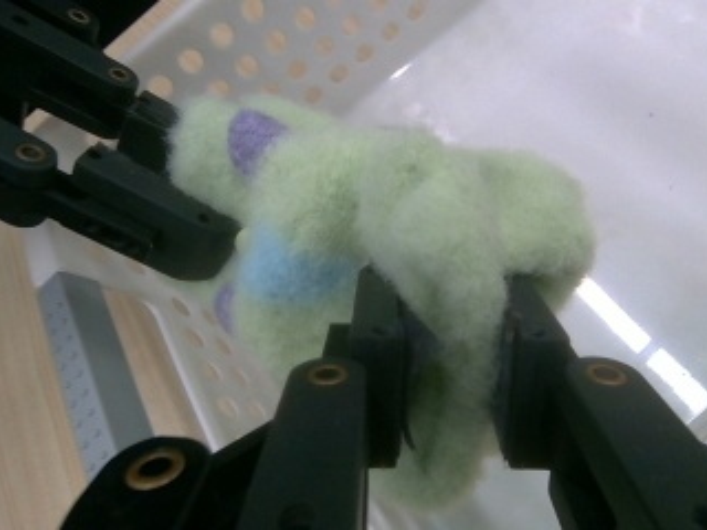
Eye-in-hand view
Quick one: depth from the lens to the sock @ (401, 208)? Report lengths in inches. About 3.2in.
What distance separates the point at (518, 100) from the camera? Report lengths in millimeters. Looks like 204mm.
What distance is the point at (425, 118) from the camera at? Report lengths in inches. Somewhere near 8.7in.
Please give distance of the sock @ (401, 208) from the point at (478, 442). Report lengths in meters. About 0.043m, straight-line.
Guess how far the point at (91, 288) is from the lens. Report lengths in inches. 6.1in.
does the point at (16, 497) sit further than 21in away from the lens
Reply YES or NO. NO
